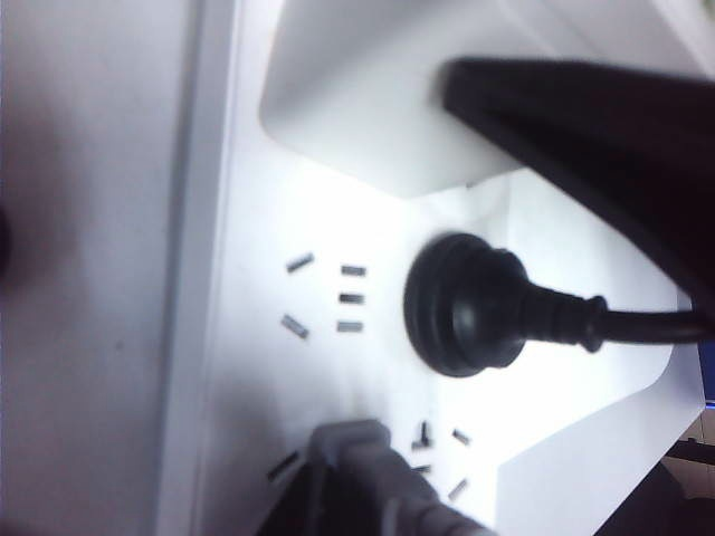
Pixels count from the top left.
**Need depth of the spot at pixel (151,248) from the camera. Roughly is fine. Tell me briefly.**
I'd estimate 0.11 meters.

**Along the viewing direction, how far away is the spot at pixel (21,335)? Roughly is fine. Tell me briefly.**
The spot at pixel (21,335) sits about 0.09 meters away.

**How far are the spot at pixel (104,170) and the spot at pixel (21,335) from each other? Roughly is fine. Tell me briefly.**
It's about 0.03 meters.

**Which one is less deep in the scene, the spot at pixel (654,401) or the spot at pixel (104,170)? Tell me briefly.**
The closer one is the spot at pixel (104,170).

